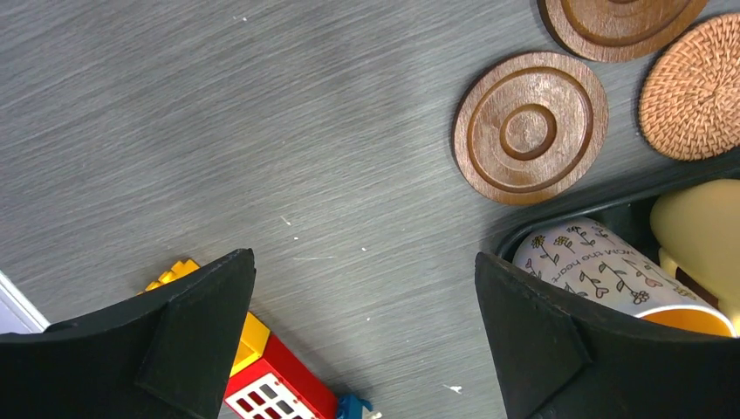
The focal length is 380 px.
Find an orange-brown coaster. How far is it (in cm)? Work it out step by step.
Pixel: (613, 30)
Edges: (549, 30), (682, 30)
Apparent size = 682 - 549 = 133 px
True size ≈ 8.6 cm
Depth = focal length × true size / apparent size = 380 × 8.6 / 133 = 24.6 cm
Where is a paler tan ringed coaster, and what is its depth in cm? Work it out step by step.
Pixel: (689, 100)
Edges: (689, 31), (689, 160)
Apparent size = 160 - 31 = 129 px
True size ≈ 9.1 cm
Depth = focal length × true size / apparent size = 380 × 9.1 / 129 = 26.8 cm
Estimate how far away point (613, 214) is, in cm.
30.4
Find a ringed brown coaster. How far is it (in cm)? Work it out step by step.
Pixel: (532, 115)
Edges: (473, 185), (589, 69)
Apparent size = √((589 - 473)² + (185 - 69)²) = 164 px
True size ≈ 11.0 cm
Depth = focal length × true size / apparent size = 380 × 11.0 / 164 = 25.5 cm
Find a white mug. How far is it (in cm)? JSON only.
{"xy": [572, 253], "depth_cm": 25.5}
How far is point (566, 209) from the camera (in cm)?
30.0
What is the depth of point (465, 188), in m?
0.295
